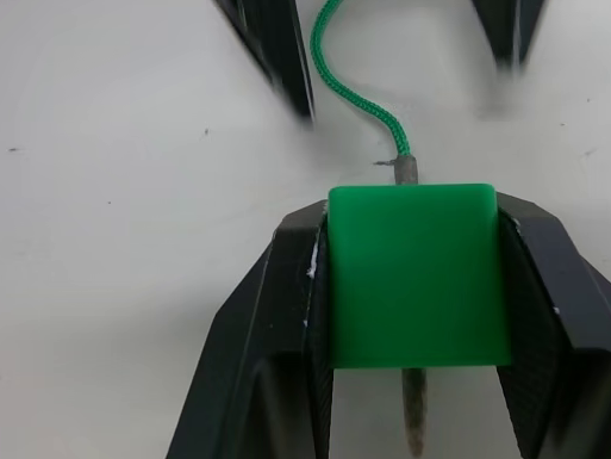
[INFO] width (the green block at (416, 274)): 1.1 in.
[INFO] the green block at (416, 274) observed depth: 3.0 in.
